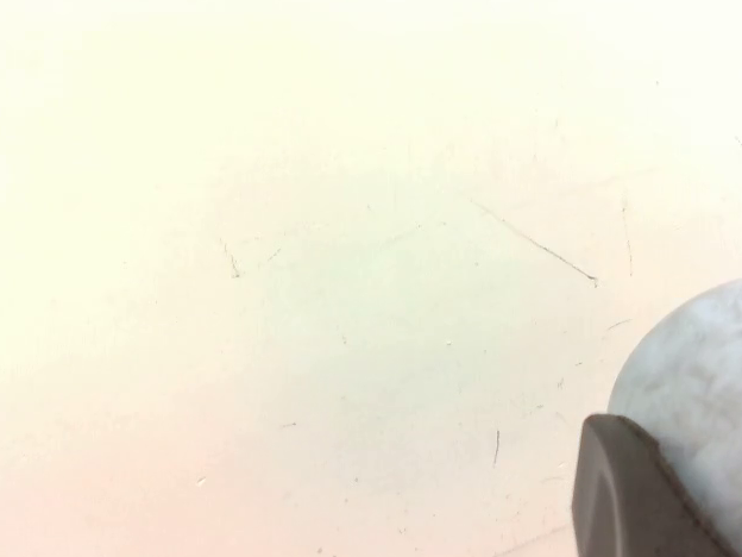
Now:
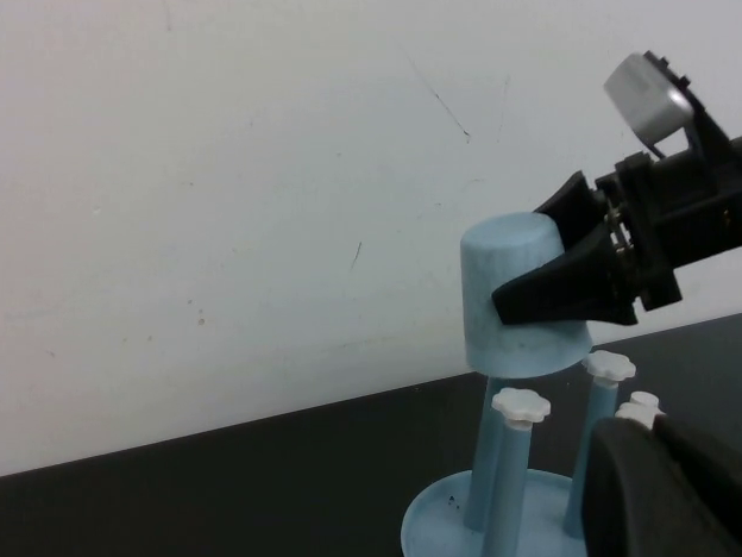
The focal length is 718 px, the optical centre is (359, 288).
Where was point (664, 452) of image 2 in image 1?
on the gripper
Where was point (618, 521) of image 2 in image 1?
on the gripper
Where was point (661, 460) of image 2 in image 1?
on the gripper
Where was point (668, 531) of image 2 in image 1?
on the gripper
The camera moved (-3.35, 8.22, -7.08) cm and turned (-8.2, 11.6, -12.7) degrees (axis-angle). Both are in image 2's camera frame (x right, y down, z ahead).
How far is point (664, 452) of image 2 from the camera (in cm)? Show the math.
Match in image 1: it moves with the camera, so can't triangulate
Depth by eye ≈ 9.9 cm
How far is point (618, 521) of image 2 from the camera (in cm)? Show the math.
Match in image 1: it moves with the camera, so can't triangulate
Depth by eye ≈ 9.5 cm
